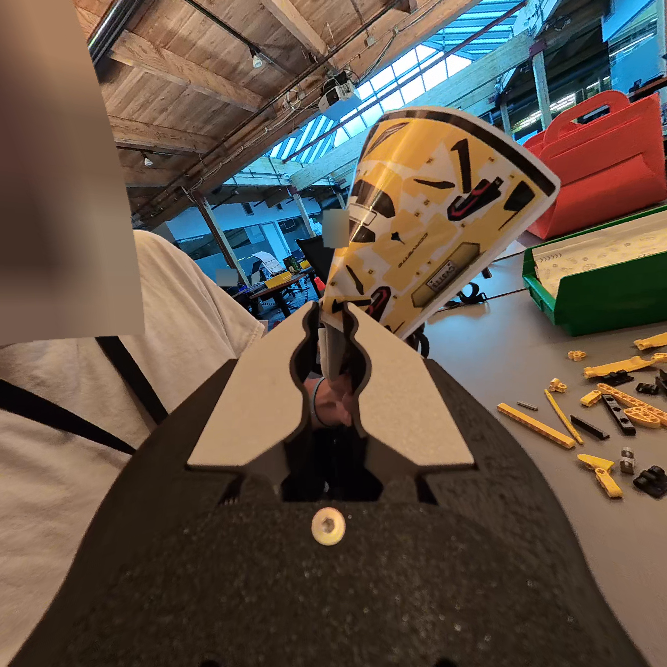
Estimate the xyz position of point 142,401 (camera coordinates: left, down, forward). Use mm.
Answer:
(176, 62, 259)

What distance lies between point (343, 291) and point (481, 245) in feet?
0.226

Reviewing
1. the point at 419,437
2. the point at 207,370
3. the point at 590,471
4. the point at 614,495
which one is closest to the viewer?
the point at 419,437

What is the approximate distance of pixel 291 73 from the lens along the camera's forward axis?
4345 mm

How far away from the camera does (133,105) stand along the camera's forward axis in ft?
11.543

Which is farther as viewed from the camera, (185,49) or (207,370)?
(185,49)

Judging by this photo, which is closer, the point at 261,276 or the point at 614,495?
the point at 614,495

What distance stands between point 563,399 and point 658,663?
22.5 centimetres

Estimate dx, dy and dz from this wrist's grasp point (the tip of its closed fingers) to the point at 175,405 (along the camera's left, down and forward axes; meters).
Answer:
(0.162, 0.089, 0.136)

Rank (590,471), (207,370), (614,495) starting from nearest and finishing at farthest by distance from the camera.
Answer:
(614,495), (590,471), (207,370)

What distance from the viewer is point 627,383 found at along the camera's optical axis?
314mm

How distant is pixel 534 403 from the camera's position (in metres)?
0.341

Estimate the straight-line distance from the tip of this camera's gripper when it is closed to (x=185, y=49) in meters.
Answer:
4.699

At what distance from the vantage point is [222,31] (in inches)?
124.40

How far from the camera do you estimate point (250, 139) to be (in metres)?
4.961

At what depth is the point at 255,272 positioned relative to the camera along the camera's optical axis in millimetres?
4495

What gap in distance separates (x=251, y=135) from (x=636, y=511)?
246.30 inches

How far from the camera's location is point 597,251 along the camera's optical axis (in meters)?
0.507

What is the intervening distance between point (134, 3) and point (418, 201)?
3.344 meters

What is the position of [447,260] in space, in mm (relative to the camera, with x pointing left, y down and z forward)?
(-56, -36, 136)

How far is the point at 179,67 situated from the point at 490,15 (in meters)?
5.168

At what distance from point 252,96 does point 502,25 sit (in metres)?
4.628

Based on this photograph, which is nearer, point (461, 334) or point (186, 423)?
point (186, 423)

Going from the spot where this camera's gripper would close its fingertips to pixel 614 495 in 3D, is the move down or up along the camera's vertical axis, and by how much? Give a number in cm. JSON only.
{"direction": "down", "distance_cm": 14.5}

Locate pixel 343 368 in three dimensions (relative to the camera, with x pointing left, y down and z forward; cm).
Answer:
(-0.8, 2.8, 22.3)

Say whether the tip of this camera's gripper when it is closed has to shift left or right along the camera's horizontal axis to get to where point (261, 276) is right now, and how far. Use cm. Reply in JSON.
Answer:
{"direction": "left", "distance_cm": 114.5}

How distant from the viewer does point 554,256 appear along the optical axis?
53.6 centimetres
